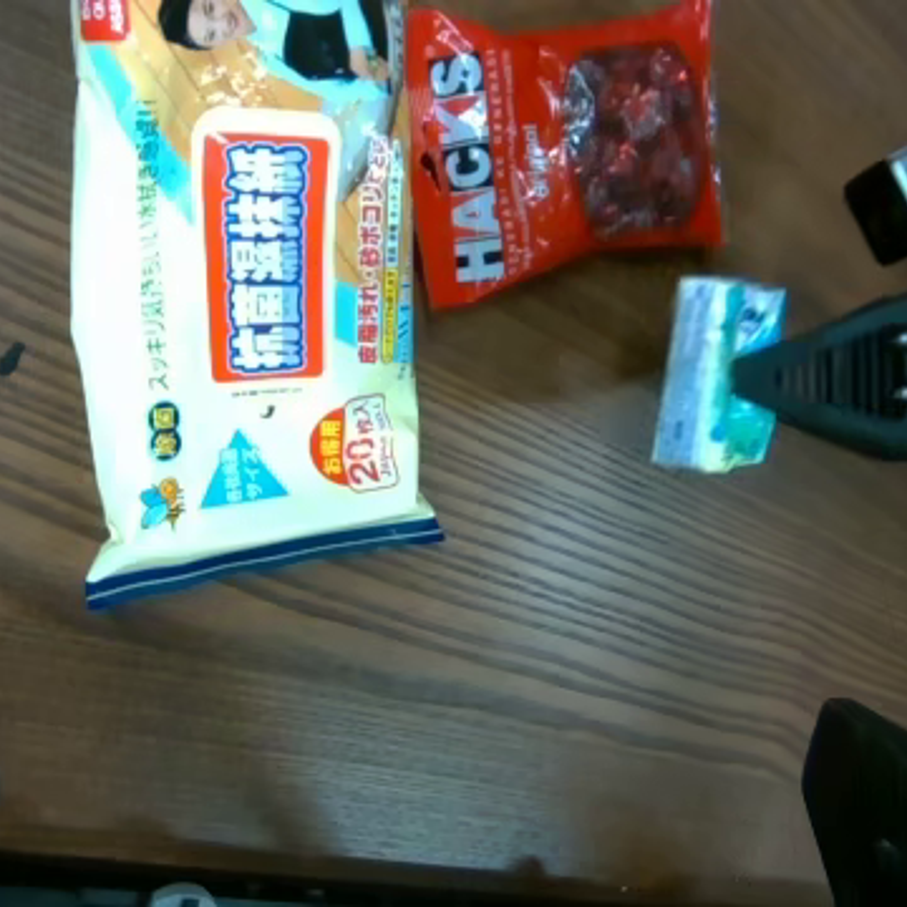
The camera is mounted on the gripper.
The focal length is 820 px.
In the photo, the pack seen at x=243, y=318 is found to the left of the gripper.
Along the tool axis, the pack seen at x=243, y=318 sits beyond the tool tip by 20.6cm.
